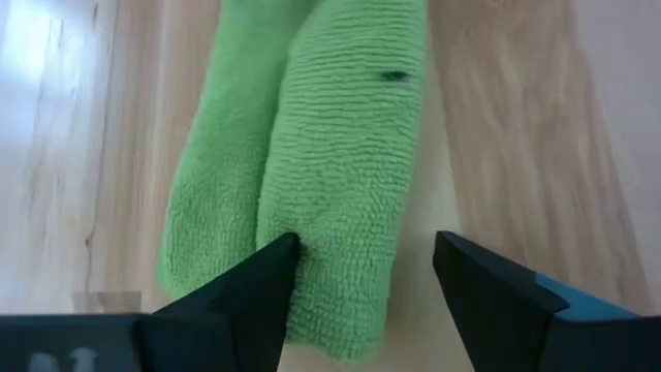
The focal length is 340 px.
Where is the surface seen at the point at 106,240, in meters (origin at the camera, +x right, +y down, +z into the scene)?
(-0.105, 0.023, 0.153)

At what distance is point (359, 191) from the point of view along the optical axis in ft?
0.331

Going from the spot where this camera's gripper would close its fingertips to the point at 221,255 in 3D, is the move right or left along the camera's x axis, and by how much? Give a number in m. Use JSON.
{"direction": "left", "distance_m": 0.050}

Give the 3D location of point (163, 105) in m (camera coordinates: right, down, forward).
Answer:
(-0.079, -0.039, 0.156)

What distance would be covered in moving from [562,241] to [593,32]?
2.55 inches

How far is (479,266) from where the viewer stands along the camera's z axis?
0.079 metres

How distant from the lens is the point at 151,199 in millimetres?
148

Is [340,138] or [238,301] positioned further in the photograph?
[340,138]

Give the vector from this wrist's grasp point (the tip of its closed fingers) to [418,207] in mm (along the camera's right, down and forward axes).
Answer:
(18, -13, 1)

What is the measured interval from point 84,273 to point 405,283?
0.148 meters

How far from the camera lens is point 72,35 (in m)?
0.187

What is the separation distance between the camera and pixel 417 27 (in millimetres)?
105

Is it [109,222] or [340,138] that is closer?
[340,138]

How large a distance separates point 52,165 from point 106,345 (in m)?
0.189

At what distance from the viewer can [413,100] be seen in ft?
0.337

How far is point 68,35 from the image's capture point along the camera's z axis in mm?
189

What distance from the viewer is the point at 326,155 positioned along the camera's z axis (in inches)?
4.14

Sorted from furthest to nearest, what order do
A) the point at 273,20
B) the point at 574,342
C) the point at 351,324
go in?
the point at 273,20
the point at 351,324
the point at 574,342

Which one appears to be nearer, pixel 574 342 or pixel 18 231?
pixel 574 342

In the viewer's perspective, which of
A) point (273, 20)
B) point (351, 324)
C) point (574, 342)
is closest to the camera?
point (574, 342)

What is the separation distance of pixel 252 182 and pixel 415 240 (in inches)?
2.40

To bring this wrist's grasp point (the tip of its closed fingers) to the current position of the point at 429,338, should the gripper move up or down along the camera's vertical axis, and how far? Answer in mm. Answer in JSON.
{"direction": "down", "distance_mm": 27}

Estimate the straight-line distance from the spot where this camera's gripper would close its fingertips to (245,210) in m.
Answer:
0.045

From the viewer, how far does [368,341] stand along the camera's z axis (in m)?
0.097

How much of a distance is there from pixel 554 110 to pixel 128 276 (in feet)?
0.573

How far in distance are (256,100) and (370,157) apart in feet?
0.179

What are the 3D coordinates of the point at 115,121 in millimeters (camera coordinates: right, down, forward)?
(-108, -34, 164)
